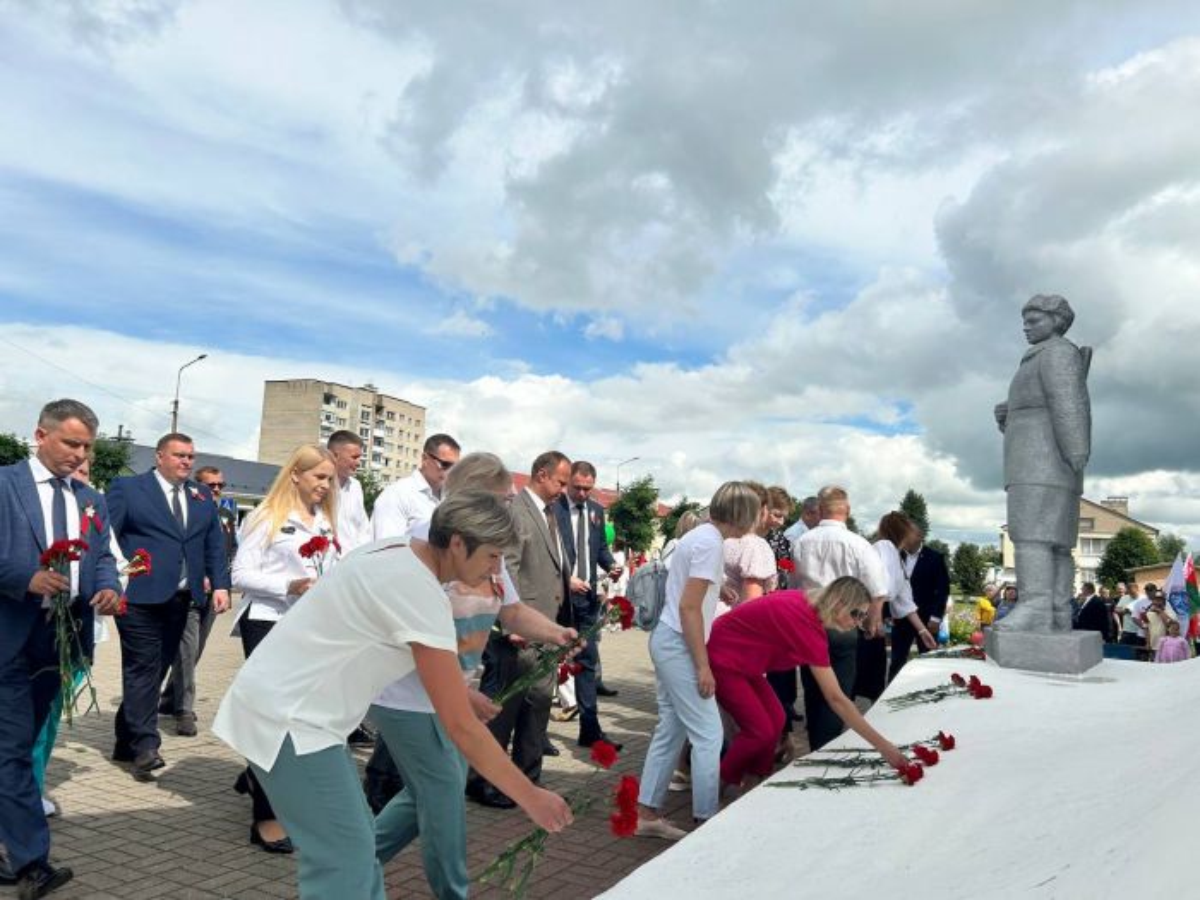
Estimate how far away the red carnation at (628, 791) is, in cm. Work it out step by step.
Edges: (628, 774), (625, 810)
True span ≈ 10.8 cm
Apparent span = √((628 − 625)² + (810 − 774)²) = 36 px
Focal length ≈ 970 px
Depth = focal length × true span ÷ apparent span = 970 × 10.8 ÷ 36 = 291.0 cm
